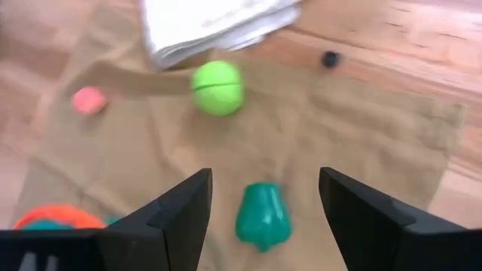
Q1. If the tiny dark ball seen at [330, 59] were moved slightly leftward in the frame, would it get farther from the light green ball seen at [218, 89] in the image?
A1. No.

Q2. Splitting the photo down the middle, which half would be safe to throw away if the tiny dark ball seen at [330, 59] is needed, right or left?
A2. Left.

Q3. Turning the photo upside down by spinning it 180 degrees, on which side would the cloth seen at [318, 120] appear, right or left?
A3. Left.

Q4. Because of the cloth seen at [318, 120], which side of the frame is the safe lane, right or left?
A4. Left.

